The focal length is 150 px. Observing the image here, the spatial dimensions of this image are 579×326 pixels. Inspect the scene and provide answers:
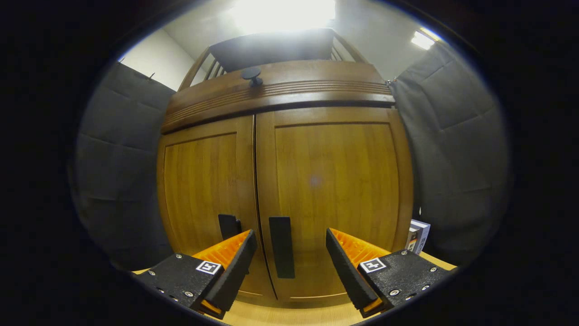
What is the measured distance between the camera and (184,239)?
0.235 metres

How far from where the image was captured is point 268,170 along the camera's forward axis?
0.231 m

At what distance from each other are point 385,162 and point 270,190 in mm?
202

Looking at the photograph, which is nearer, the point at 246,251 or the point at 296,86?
the point at 246,251

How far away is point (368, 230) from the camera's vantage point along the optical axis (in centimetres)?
20.5

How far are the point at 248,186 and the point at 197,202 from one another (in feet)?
0.405

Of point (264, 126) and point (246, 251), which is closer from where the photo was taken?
point (246, 251)

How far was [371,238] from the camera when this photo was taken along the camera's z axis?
0.202 meters

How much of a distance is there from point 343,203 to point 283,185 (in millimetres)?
101

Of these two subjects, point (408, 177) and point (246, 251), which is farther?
point (408, 177)

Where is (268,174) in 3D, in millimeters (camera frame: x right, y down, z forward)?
(-36, 14, 231)

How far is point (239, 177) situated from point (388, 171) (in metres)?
0.255

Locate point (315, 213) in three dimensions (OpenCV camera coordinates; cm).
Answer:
(4.1, 8.6, 21.8)

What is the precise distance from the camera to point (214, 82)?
26.8 cm

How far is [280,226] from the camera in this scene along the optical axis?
0.197 metres

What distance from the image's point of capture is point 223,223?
0.646 ft

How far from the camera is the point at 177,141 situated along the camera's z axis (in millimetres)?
258

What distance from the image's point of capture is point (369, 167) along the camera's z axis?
0.215 m

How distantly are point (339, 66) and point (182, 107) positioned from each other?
1.317 feet

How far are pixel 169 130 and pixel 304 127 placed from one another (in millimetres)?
336

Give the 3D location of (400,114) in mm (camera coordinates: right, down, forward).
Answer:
(219, -117, 211)
